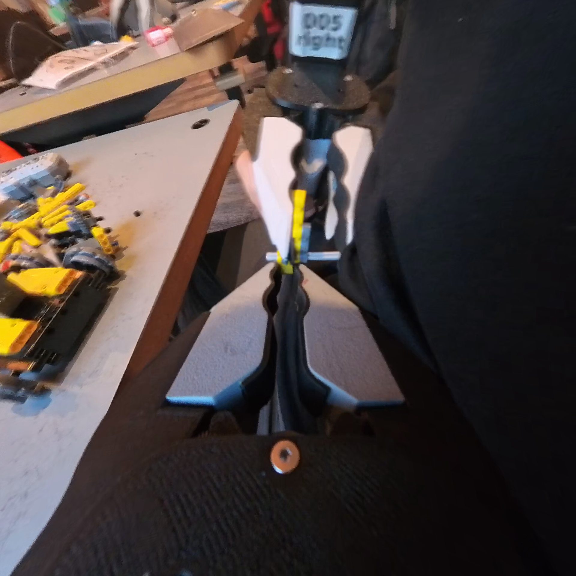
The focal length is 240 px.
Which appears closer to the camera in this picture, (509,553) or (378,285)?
(509,553)

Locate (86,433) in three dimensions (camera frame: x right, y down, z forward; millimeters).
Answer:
(-133, 96, 160)

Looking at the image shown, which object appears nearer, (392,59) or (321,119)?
(321,119)

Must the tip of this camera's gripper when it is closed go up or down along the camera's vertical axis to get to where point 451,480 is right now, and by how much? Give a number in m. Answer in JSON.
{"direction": "down", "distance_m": 0.054}

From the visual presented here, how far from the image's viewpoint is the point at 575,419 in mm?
49

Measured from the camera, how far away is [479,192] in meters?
0.062

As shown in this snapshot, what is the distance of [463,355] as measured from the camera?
6.9 cm

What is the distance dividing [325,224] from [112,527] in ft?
0.623

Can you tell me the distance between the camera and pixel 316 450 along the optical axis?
51 millimetres

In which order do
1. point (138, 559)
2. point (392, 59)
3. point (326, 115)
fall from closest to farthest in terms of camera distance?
point (138, 559) → point (326, 115) → point (392, 59)

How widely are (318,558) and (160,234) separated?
291mm

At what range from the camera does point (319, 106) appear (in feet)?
0.516

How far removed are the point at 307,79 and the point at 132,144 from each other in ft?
1.401

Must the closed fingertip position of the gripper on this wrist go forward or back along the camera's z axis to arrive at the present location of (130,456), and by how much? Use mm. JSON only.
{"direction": "back", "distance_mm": 99}

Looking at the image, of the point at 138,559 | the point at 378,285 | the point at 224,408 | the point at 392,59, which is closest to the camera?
the point at 138,559

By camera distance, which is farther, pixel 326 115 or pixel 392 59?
pixel 392 59

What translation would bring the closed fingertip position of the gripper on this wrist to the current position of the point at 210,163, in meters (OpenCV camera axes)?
(-0.107, -0.156, 0.180)

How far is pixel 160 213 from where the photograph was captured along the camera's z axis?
0.292 m

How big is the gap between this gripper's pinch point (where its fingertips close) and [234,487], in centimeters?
11.9

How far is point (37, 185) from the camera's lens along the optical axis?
409mm

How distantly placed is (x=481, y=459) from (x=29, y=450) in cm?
25.3

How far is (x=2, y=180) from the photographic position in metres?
0.397

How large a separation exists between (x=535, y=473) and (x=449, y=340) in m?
0.033

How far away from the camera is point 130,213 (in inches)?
12.12

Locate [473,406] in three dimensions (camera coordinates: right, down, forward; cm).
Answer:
(5.2, 3.3, 6.8)

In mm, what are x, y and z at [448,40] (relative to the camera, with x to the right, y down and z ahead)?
(48, -73, 72)
